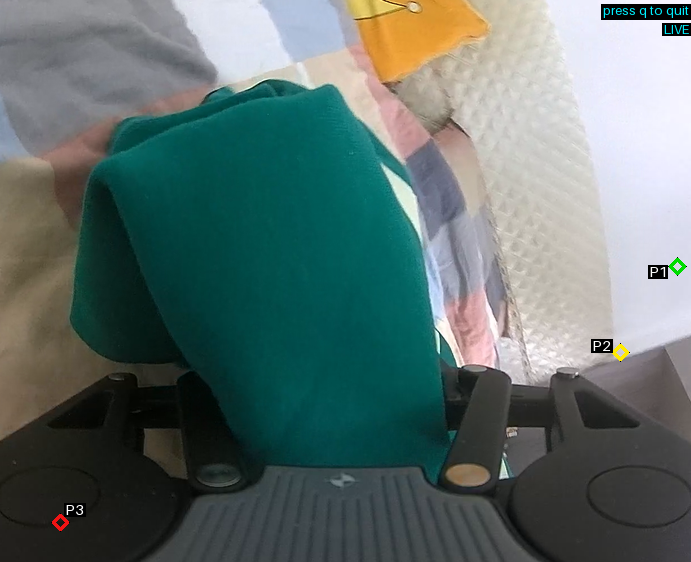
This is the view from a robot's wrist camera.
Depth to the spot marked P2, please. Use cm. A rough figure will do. 145 cm
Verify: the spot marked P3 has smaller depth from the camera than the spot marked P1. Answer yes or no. yes
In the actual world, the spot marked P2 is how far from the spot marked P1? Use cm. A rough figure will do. 43 cm
